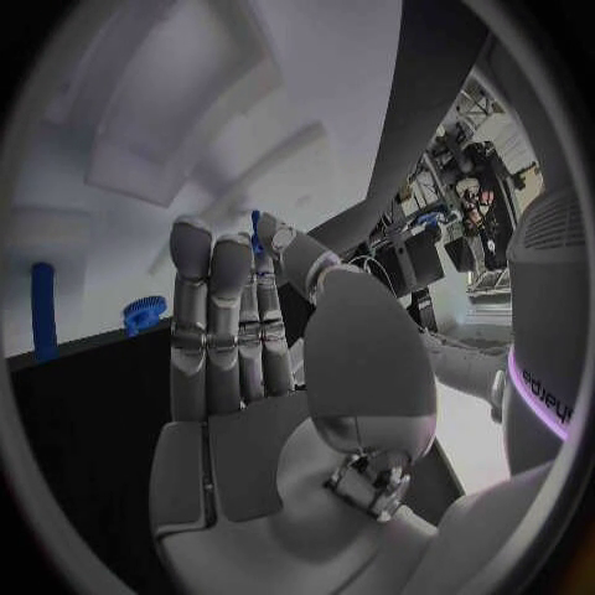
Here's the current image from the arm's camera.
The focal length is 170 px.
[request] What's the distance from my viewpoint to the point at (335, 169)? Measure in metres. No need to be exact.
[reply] 0.13 m
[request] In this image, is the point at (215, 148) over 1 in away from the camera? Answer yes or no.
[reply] Yes
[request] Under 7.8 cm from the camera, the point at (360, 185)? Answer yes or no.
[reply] No
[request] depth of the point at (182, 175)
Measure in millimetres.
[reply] 68 mm
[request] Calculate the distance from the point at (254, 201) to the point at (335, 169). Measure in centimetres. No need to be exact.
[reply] 7 cm
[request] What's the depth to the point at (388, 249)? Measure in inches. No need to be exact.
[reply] 41 in
